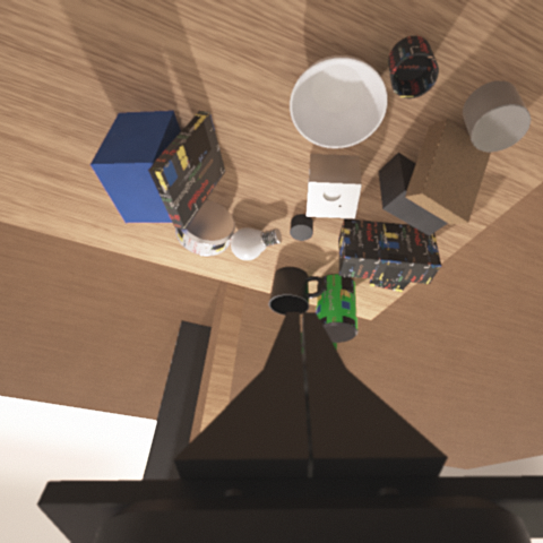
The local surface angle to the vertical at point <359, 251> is 1°.
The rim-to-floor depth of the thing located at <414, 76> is 3.1 centimeters.
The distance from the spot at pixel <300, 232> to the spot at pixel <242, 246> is 9.3 centimeters.
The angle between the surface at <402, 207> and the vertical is 90°.
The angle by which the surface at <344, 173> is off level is 90°.
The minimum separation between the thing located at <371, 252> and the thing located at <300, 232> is 4.5 centimeters.
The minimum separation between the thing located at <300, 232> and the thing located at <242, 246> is 1.6 centimeters.
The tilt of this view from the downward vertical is 54°.
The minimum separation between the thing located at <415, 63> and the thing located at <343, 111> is 0.7 centimeters.
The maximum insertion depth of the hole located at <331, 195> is 0.4 centimeters.
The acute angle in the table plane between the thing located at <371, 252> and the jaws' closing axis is 4°.
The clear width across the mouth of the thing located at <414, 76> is 4.2 centimeters.
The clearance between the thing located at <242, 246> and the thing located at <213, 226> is 0.9 centimeters.
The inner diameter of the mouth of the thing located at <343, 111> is 9.8 centimeters.
